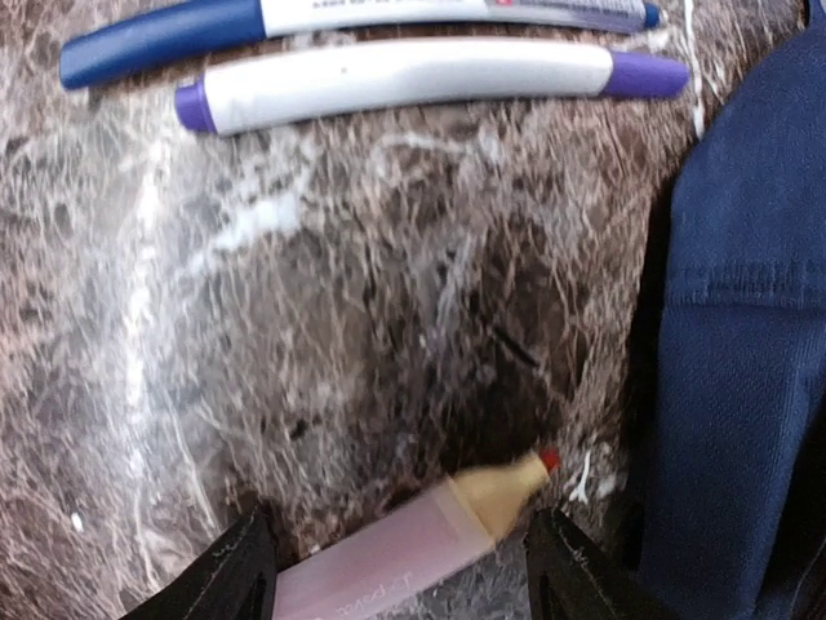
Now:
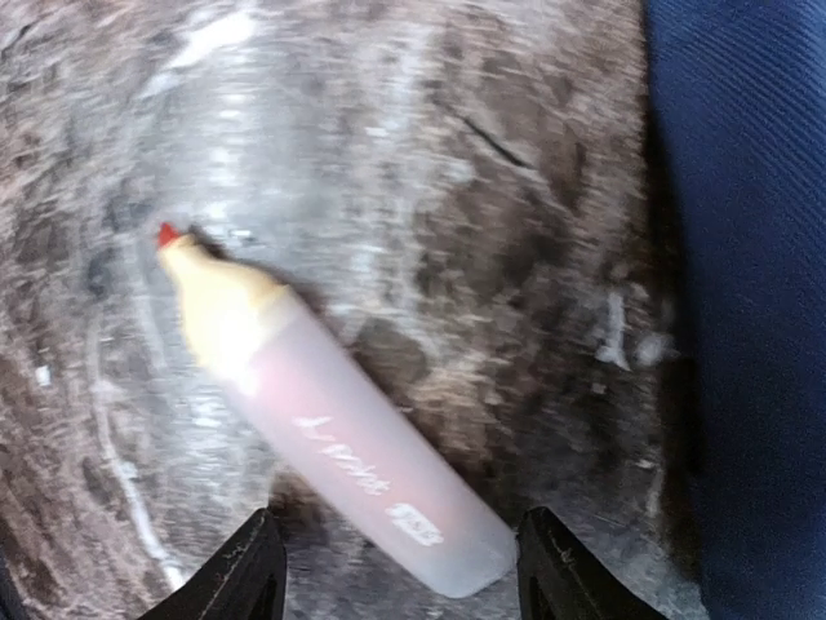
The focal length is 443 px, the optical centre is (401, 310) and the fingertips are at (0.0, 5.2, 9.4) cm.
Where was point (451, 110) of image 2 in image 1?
[483, 320]
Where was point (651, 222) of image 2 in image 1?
[621, 397]
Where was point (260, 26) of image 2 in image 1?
[309, 213]
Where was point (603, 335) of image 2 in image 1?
[574, 483]
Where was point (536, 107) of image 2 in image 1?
[552, 314]
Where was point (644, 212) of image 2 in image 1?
[617, 391]
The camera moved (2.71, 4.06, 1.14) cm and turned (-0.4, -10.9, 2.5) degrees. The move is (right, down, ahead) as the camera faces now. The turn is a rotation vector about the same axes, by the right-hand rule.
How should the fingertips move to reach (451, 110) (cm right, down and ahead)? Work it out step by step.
Same point in image 1: (483, 320)
Lens distortion: small
Without the rotation = (483, 320) rotated by (0.4, 10.9, -2.5) degrees = (575, 312)
Shift in y = 312 - 110 = 202 px
Pixels from centre = 312 - 310 = 2 px
Depth = (focal length * move down - pixels from centre * move ahead) / shift = (443 * 4.06 - 2 * 1.14) / 202 = (1798.58 - 2.28) / 202 = 1796.3 / 202 = 8.9 cm
Right of the camera: about 1.1 cm
Down from the camera: about -4.3 cm
From the fingertips = (right, down, depth) - fingertips = (1.1, -4.3, 8.9) - (0.0, 5.2, 9.4) = (1.1, -9.5, -0.5) cm
Between the fingers? no
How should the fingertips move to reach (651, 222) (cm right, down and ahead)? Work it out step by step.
Same point in image 1: (621, 397)
Lens distortion: too large to triangulate
Depth: about 8.8 cm
Right of the camera: about 5.7 cm
Down from the camera: about -2.0 cm
From the fingertips = (right, down, depth) - fingertips = (5.7, -2.0, 8.8) - (0.0, 5.2, 9.4) = (5.7, -7.2, -0.6) cm
Between the fingers? no
